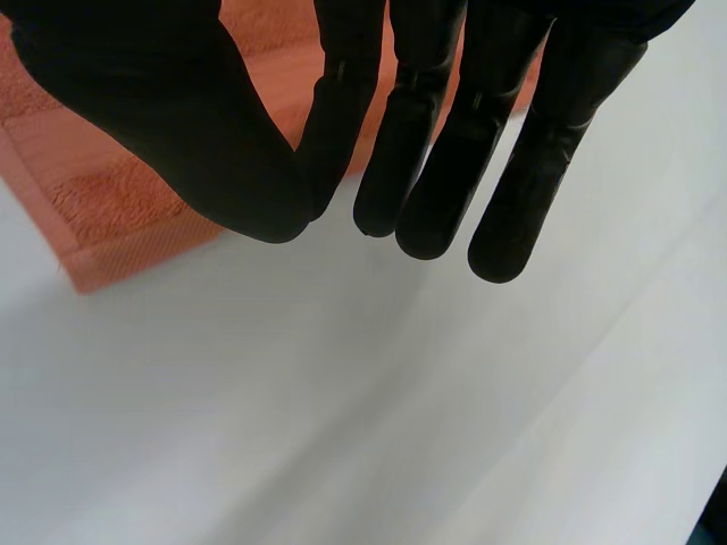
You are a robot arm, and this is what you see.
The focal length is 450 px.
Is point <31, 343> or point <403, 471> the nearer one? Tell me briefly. Out of point <31, 343> and point <403, 471>, closest to the camera is point <31, 343>.
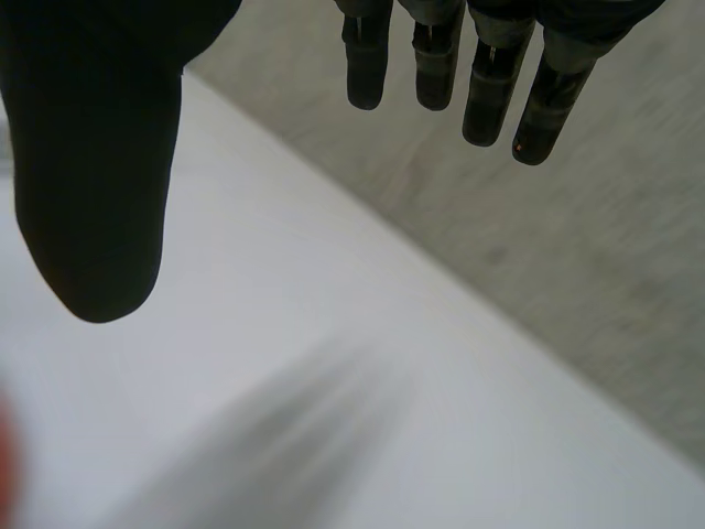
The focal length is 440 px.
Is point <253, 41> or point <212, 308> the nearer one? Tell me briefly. Out of point <253, 41> and point <212, 308>, closest to the camera is point <212, 308>.
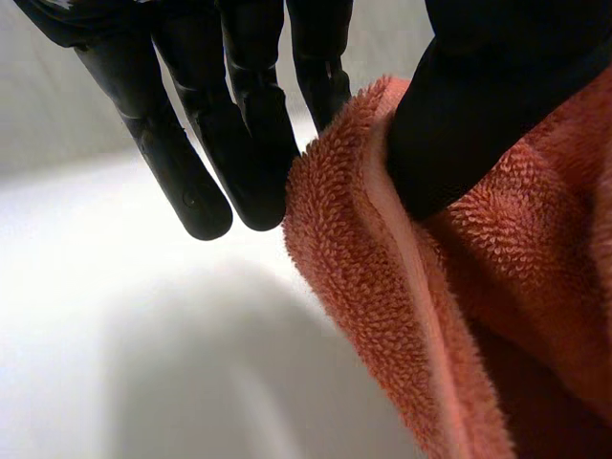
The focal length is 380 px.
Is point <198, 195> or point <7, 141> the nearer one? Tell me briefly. Out of point <198, 195> and point <7, 141>, closest to the camera is point <198, 195>.
